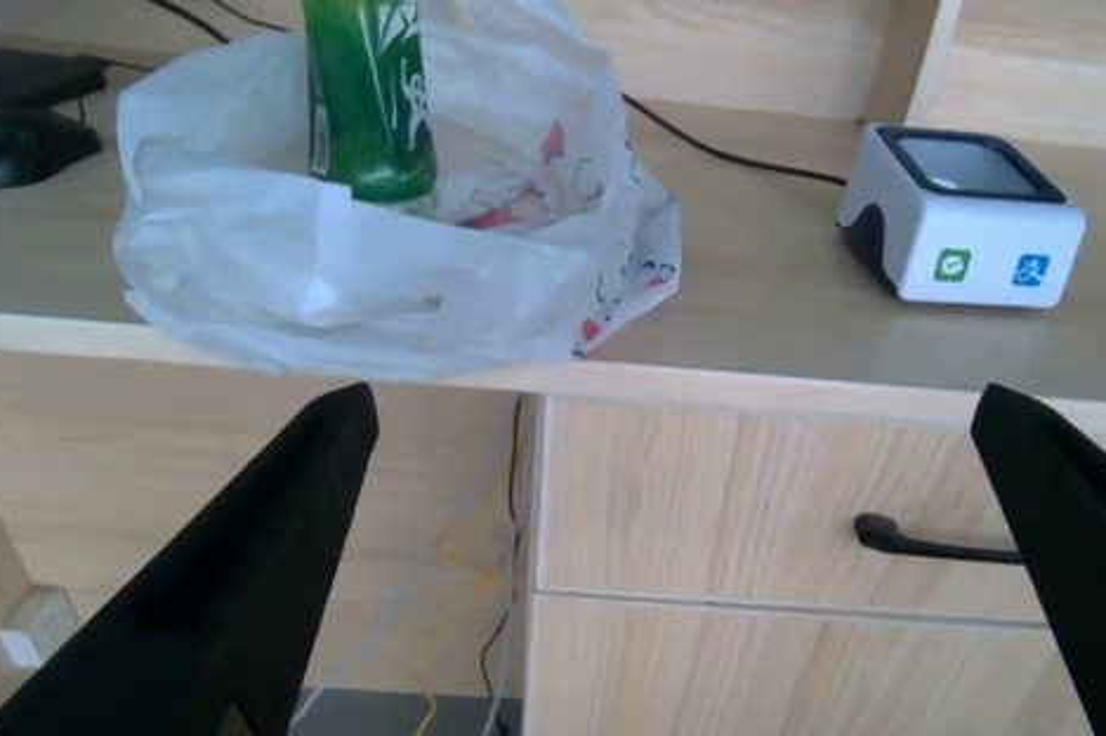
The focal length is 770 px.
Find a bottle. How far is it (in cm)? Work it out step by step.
Location: (371, 128)
Endpoints: (312, 109), (427, 104)
Size in the image = √((427 - 312)² + (109 - 104)²) = 115 px
Real size ≈ 5.8 cm
Distance = focal length × real size / size in the image = 770 × 5.8 / 115 = 38.8 cm
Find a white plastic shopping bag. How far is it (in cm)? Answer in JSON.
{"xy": [298, 279], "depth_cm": 21.2}
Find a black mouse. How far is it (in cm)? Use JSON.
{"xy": [15, 145], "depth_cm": 40.3}
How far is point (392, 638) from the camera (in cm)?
105.7
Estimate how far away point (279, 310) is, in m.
0.22
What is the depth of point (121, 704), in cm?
7.0
